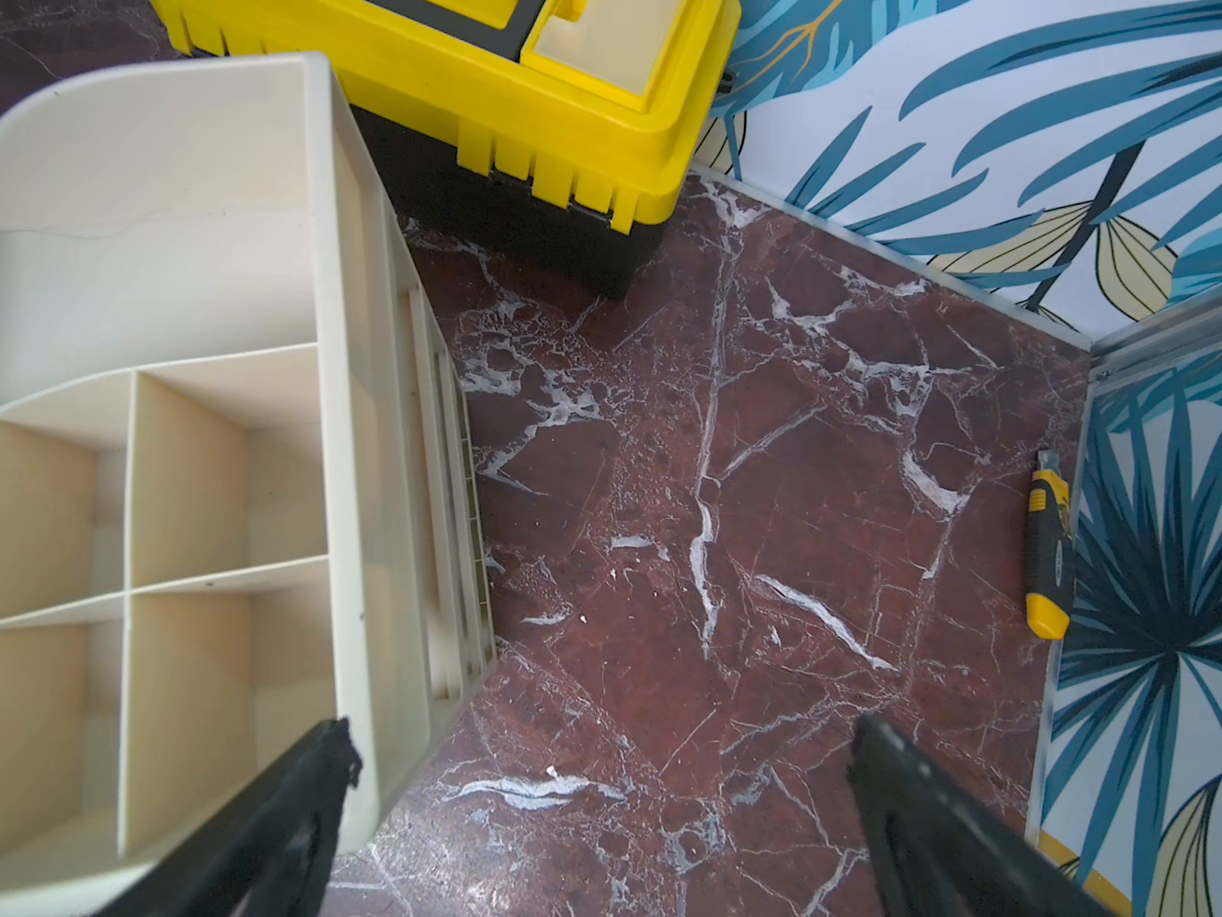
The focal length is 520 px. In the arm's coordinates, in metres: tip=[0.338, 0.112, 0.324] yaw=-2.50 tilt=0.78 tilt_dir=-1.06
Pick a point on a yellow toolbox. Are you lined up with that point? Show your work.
Yellow toolbox: at (552, 96)
Going straight down, the gripper lands at: (546, 653)
Gap right in the picture ≈ -0.015 m
Gap up in the picture ≈ 0.289 m
Picture right, in the arm's axes = (cos(yaw), sin(yaw)) = (cos(-2.50), sin(-2.50)) = (-0.801, -0.598)
Picture up, in the arm's axes = (-sin(yaw), cos(yaw)) = (0.598, -0.801)
Move = gap right × picture right + gap up × picture up = -0.015 × (-0.801, -0.598) + 0.289 × (0.598, -0.801) = (0.185, -0.223) m
Goal = tip + move = (0.338, 0.112) + (0.185, -0.223) = (0.523, -0.111) m
Length of the move = √(0.185² + (-0.223)²) = 0.290 m
Lined up (within 0.02 m)? 0.290 ≥ 0.02, so no
